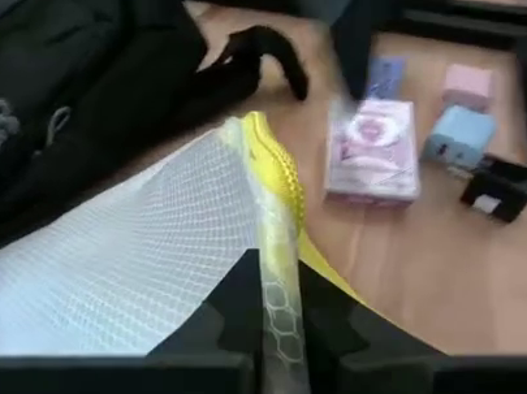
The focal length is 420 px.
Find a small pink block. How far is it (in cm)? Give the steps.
Location: (466, 78)
Edges: (446, 83), (490, 91)
Size in pixels = √((490 − 446)² + (91 − 83)²) = 45 px
True size ≈ 3.7 cm
Distance = focal length × true size / size in pixels = 420 × 3.7 / 45 = 34.5 cm
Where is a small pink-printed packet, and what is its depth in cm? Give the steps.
Location: (371, 143)
Edges: (328, 149), (415, 154)
Size in pixels = √((415 − 328)² + (154 − 149)²) = 87 px
True size ≈ 6.5 cm
Distance = focal length × true size / size in pixels = 420 × 6.5 / 87 = 31.4 cm
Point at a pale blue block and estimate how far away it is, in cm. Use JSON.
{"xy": [457, 142], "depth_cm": 32.5}
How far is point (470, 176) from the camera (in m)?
0.327
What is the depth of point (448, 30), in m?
0.463
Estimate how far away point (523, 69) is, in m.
0.171
